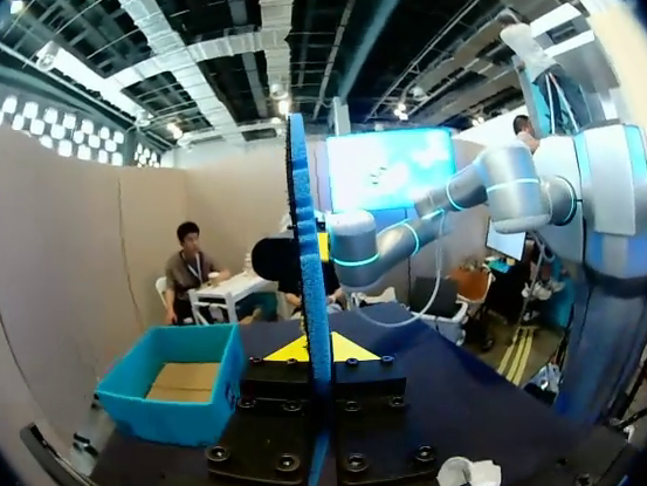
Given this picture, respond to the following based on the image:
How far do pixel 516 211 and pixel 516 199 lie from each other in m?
0.02

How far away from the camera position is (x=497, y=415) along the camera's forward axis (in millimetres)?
323

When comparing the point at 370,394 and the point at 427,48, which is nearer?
the point at 370,394

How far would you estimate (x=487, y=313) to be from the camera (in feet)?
7.00

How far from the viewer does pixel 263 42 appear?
3.19 m

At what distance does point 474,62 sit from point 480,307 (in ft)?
17.65

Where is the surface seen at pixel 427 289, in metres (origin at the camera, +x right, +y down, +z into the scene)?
(0.718, 0.326, 1.585)

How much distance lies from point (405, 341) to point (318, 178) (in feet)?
6.04

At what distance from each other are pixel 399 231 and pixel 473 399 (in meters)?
0.45

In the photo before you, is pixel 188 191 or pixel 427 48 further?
pixel 427 48

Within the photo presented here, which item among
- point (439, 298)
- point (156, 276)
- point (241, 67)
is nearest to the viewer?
point (439, 298)

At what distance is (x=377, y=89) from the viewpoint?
215.00 inches

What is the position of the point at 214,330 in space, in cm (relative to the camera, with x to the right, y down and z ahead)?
(-33.1, 26.8, 67.0)

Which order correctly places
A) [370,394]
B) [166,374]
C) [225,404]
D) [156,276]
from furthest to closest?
[156,276] > [166,374] > [225,404] > [370,394]

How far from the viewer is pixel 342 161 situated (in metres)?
1.96

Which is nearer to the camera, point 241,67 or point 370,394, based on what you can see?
point 370,394

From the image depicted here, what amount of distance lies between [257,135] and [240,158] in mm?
4927

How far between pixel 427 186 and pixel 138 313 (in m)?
2.85

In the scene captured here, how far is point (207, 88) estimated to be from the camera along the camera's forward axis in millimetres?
4011

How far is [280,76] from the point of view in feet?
14.36

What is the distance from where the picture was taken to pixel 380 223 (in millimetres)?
2160

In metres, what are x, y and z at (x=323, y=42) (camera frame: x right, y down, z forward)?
(-0.013, -4.197, 3.953)

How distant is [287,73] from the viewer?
4.32m
